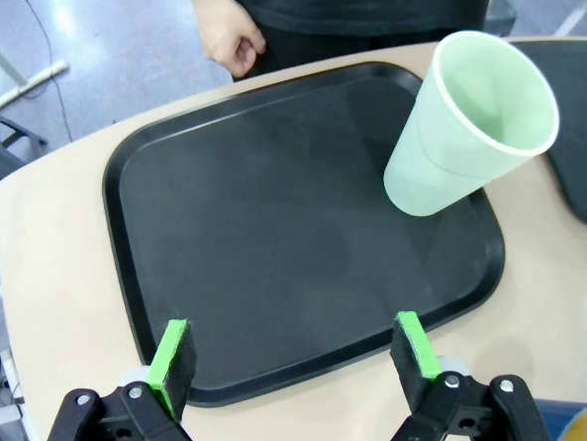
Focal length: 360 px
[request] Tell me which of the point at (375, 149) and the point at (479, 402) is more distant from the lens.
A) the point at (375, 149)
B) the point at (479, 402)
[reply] A
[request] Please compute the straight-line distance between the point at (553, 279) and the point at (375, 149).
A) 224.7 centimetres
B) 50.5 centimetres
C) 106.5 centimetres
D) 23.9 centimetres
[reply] D
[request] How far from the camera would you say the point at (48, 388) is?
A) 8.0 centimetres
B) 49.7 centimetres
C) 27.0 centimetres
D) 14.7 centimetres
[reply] C
